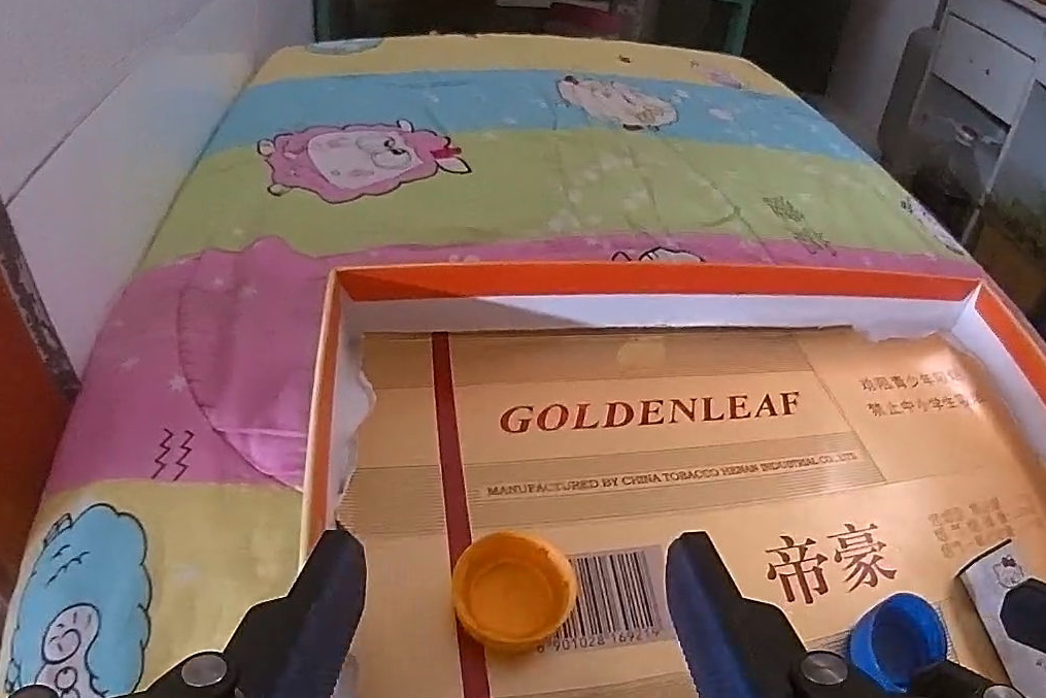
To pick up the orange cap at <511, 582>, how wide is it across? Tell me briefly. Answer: roughly 0.031 metres
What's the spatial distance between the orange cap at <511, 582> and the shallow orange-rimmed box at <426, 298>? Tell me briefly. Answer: approx 0.108 metres
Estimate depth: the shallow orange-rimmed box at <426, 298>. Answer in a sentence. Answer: I'd say 0.222 metres.
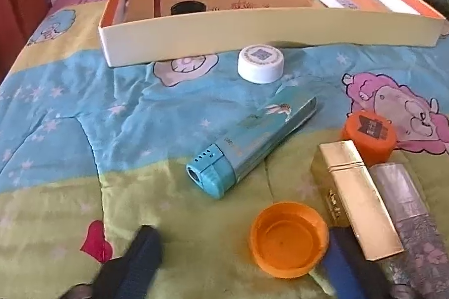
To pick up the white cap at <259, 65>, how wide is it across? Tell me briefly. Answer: roughly 0.029 metres
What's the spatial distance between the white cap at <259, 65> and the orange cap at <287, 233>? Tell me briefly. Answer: approx 0.108 metres
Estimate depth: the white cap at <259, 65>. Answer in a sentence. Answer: I'd say 0.185 metres.
